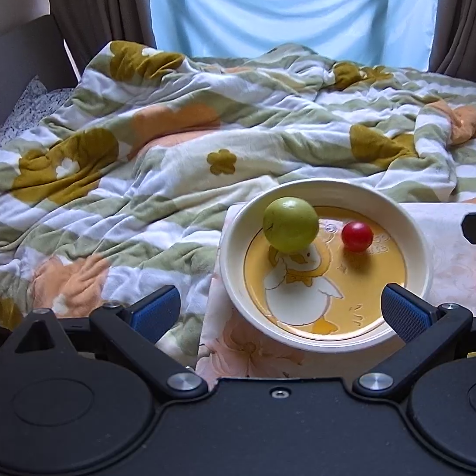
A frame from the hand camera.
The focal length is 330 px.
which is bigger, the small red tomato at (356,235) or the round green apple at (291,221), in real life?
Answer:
The round green apple
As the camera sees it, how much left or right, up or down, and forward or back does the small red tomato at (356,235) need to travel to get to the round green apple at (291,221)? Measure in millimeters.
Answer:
Left 63 mm, up 14 mm, back 10 mm
